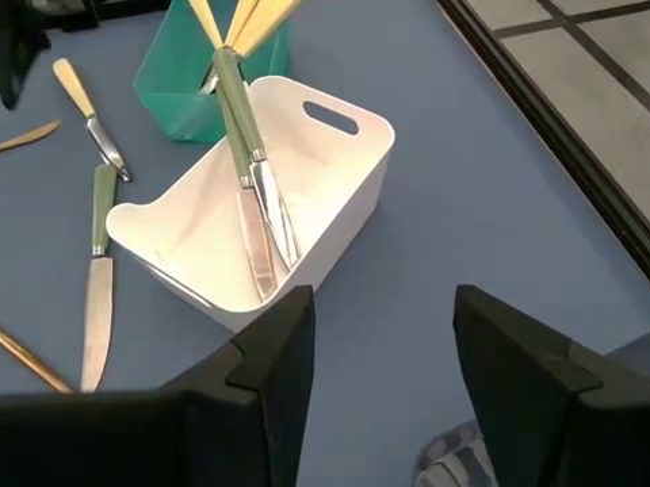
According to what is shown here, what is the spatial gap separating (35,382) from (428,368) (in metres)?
0.290

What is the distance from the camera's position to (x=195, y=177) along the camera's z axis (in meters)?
0.358

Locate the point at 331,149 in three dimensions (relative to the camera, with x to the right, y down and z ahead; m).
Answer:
(0.006, -0.087, 0.406)

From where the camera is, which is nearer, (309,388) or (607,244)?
(309,388)

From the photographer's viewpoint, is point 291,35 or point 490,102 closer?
point 490,102

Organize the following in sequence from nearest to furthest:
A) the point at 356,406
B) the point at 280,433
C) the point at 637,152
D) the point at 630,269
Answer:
the point at 280,433, the point at 356,406, the point at 630,269, the point at 637,152

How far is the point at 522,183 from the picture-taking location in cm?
41.5

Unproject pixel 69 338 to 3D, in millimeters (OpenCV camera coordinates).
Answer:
(-199, 74, 349)

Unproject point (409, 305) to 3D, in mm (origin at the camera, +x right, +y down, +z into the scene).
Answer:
(68, 49, 352)

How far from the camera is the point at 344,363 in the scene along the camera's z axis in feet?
1.078

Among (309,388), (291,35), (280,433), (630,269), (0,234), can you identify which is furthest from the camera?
(291,35)

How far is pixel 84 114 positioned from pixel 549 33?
2112mm

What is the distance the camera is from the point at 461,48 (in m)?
0.533

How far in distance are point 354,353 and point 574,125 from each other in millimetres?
1658

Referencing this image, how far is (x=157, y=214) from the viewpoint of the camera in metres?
0.338

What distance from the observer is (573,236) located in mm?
380

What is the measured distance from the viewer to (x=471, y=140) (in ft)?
1.468

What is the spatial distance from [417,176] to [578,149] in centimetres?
15.9

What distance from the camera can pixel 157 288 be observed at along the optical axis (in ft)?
1.213

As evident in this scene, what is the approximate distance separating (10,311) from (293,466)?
37.7 centimetres

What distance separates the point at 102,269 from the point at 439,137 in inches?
13.45

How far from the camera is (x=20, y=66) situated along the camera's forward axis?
33.8 centimetres

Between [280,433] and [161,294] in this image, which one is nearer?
[280,433]
